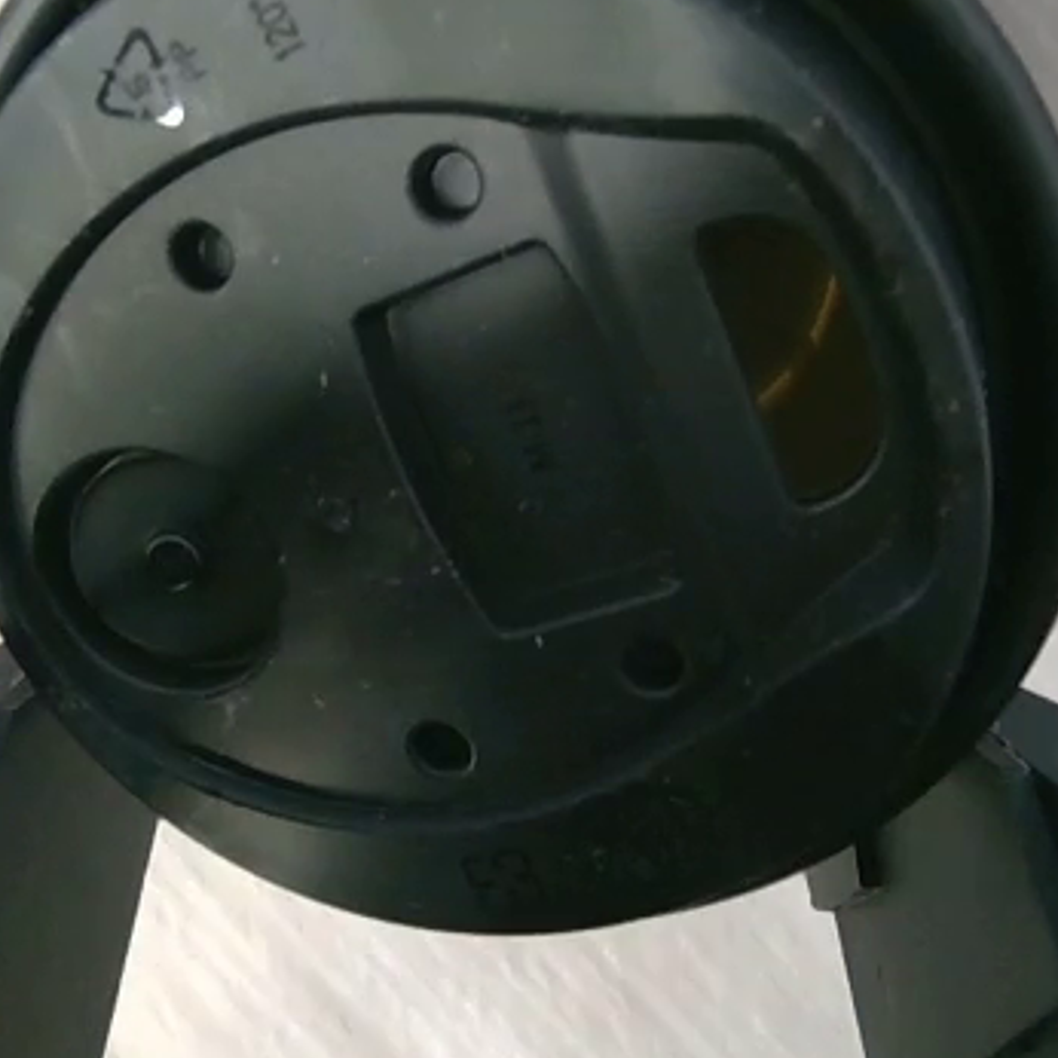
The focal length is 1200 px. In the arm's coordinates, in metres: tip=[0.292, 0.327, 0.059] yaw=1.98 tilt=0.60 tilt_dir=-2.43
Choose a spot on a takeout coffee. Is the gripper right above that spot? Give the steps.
Takeout coffee: at (499, 344)
Going straight down, the gripper lands at: (480, 608)
Error right in the picture ≈ 0.015 m
Error up in the picture ≈ 0.046 m
Picture right, in the arm's axes = (cos(yaw), sin(yaw)) = (cos(1.98), sin(1.98)) = (-0.398, 0.917)
Picture up, in the arm's axes = (-sin(yaw), cos(yaw)) = (-0.917, -0.398)
Move = error right × picture right + error up × picture up = 0.015 × (-0.398, 0.917) + 0.046 × (-0.917, -0.398) = (-0.048, -0.005) m
Target = tip + move = (0.292, 0.327) + (-0.048, -0.005) = (0.244, 0.322) m
Length of the move = √((-0.048)² + (-0.005)²) = 0.048 m
Lined up (within 0.02 m)? 0.048 ≥ 0.02, so no
